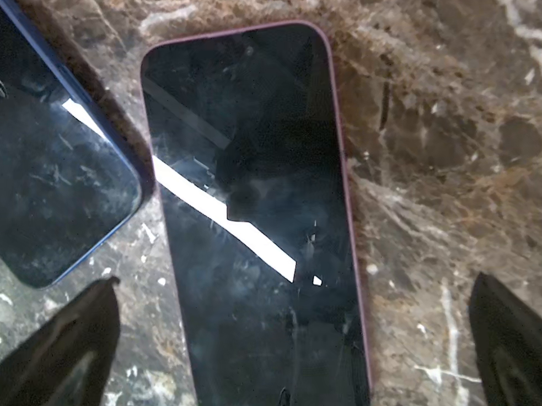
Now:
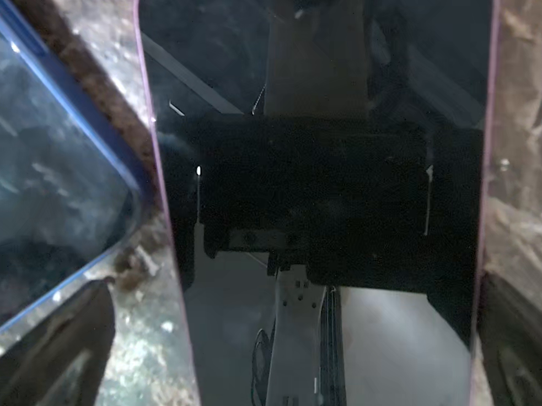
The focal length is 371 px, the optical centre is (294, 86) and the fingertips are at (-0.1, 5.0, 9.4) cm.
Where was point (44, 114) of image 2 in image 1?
[88, 135]
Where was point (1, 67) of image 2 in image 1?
[65, 109]
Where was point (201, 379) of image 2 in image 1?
[185, 321]
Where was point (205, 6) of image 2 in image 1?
[176, 69]
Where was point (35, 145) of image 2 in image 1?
[82, 154]
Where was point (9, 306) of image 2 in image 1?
[63, 262]
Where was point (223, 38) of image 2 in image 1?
[185, 85]
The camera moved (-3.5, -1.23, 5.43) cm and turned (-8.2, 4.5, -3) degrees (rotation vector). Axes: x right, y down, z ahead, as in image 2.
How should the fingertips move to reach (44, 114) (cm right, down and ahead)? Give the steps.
Match in image 1: (88, 135)
Lens distortion: small, but non-square pixels can throw off triangulation
Estimated depth ≈ 8.1 cm
Right of the camera = (x − centre x) × depth / focal length = (44 − 294) × 8.1 / 371 = -5.5 cm
Down from the camera = (y − centre y) × depth / focal length = (114 − 86) × 8.1 / 371 = 0.6 cm
Offset = (right, down, depth) − fingertips = (-5.5, 0.6, 8.1) − (-0.1, 5.0, 9.4) = (-5.4, -4.4, -1.3) cm
Would the fingertips close on that exact spot? no
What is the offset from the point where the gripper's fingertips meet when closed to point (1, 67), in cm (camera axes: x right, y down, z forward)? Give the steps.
Match in image 1: (65, 109)
Lens distortion: small, but non-square pixels can throw off triangulation
Estimated depth ≈ 7.9 cm
Right of the camera = (x − centre x) × depth / focal length = (1 − 294) × 7.9 / 371 = -6.2 cm
Down from the camera = (y − centre y) × depth / focal length = (67 − 86) × 7.9 / 371 = -0.4 cm
Offset = (right, down, depth) − fingertips = (-6.2, -0.4, 7.9) − (-0.1, 5.0, 9.4) = (-6.1, -5.4, -1.5) cm
Would the fingertips close on that exact spot? no
